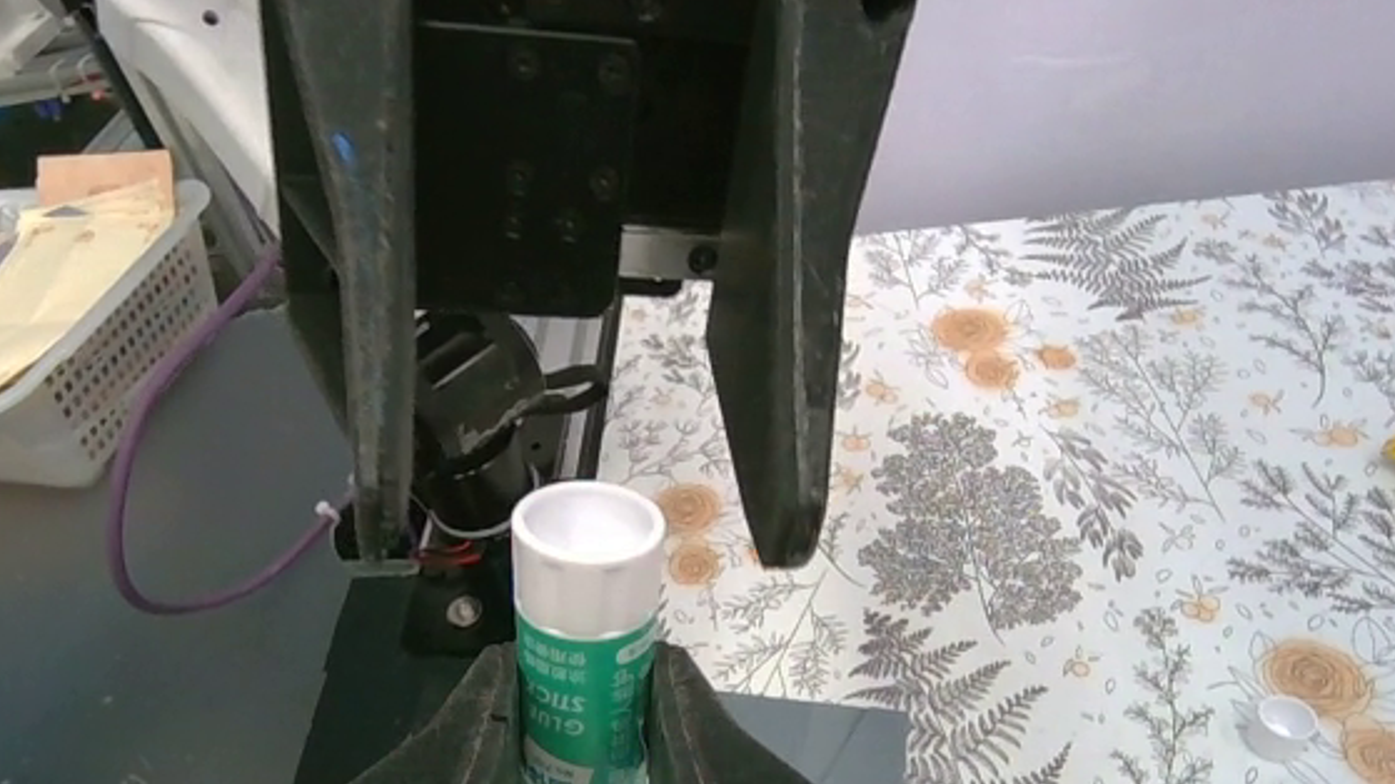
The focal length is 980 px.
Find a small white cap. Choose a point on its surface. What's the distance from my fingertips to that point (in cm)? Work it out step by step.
Where the fingertips would meet: at (590, 666), depth ~ 14.9 cm
Small white cap: at (1283, 722), depth ~ 40.2 cm
Forward = object depth - fingertip depth = 40.2 - 14.9 = 25.3 cm
Right of the fingertips ~ 28.5 cm
Down from the fingertips ~ 5.6 cm
Total distance = sqrt(forward**2 + right**2 + down**2) = sqrt(25.3**2 + 28.5**2 + 5.6**2) = 38.5 cm
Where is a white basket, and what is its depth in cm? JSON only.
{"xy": [46, 430], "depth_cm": 62.2}
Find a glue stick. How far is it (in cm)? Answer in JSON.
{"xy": [585, 540], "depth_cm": 12.1}
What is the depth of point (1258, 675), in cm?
42.4
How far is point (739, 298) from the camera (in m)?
0.15
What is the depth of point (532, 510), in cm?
12.7
